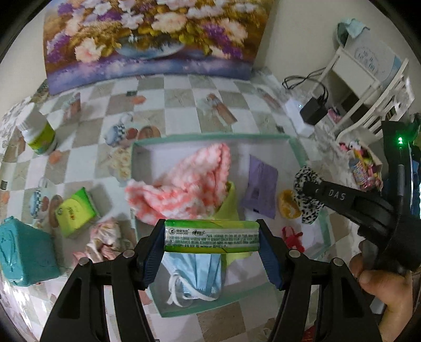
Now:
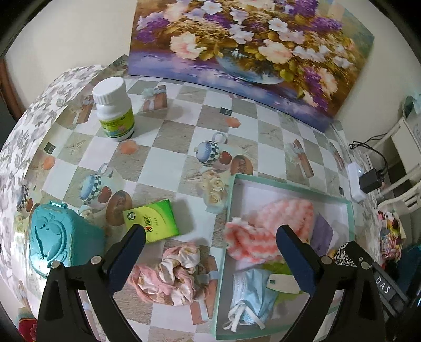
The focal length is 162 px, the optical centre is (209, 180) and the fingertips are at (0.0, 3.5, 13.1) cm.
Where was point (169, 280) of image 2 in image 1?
[97, 259]
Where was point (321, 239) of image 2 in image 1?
[257, 182]
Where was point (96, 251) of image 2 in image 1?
[46, 252]
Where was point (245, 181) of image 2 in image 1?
[148, 146]
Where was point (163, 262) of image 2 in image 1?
[88, 244]
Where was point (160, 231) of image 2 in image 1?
[81, 216]
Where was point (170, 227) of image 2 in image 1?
[87, 210]
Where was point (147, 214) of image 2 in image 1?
[69, 204]
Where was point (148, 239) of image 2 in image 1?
[74, 226]
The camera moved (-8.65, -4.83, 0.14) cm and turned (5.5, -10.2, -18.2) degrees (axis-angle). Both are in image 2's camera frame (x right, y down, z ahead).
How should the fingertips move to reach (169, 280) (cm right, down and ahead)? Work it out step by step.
In image 1: (97, 259)
Lens distortion: too large to triangulate
Depth by eye ≈ 15.5 cm
Right of the camera ≈ -4.6 cm
Down from the camera ≈ 11.3 cm
From the fingertips = (right, down, depth) − fingertips = (-4.6, 11.3, 15.5) − (0.0, 3.5, 13.1) = (-4.6, 7.8, 2.4) cm
Between the fingers? no
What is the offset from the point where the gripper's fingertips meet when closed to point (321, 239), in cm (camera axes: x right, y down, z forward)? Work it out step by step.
In image 1: (257, 182)
Lens distortion: too large to triangulate
Depth by eye ≈ 21.2 cm
Right of the camera ≈ 18.8 cm
Down from the camera ≈ 9.9 cm
From the fingertips = (right, down, depth) − fingertips = (18.8, 9.9, 21.2) − (0.0, 3.5, 13.1) = (18.8, 6.4, 8.1) cm
Between the fingers? no
